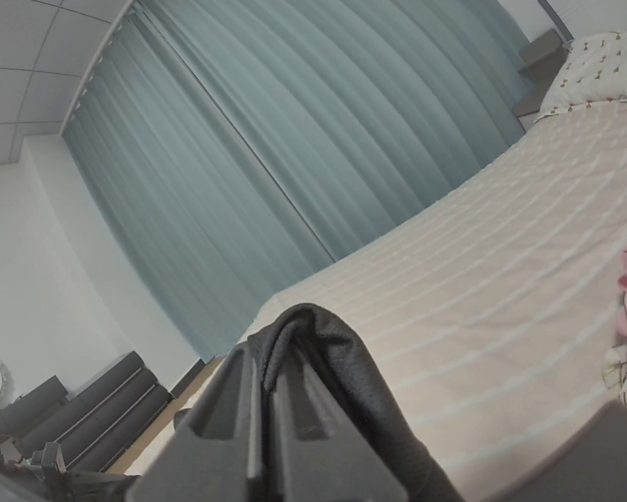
- point (x=98, y=255) or point (x=50, y=385) in front: Point (x=50, y=385)
- point (x=348, y=225) or point (x=100, y=180) in front: Point (x=348, y=225)
- point (x=95, y=329) depth (from camera): 1.71 m
